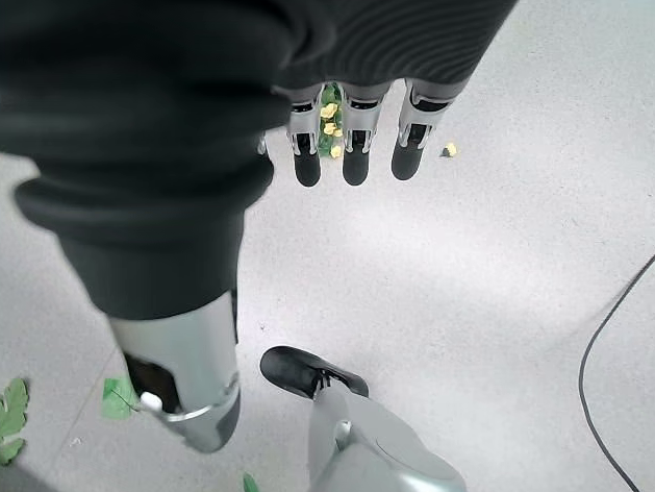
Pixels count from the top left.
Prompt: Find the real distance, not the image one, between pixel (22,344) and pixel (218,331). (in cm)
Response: Approximately 76.1 centimeters.

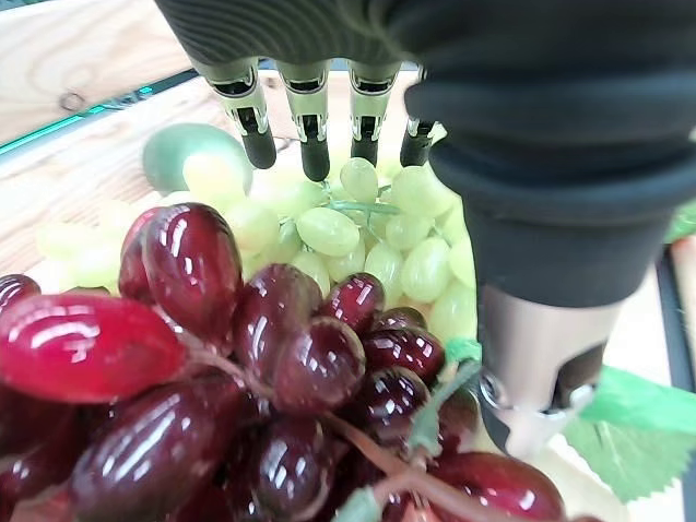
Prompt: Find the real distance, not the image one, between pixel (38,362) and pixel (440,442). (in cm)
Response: Approximately 9.4 centimeters.

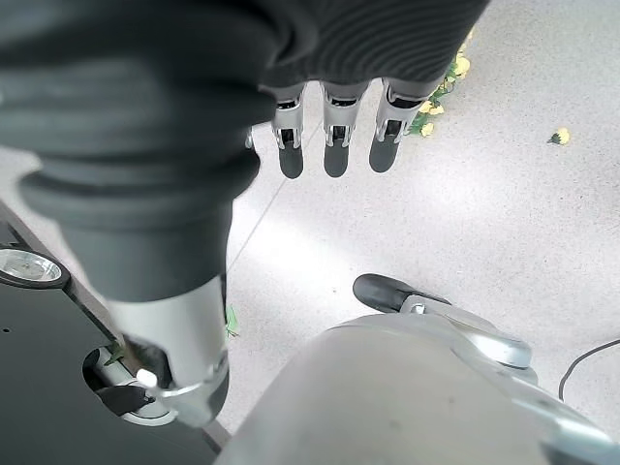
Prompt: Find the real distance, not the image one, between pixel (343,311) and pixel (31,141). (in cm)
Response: Approximately 60.4 centimeters.

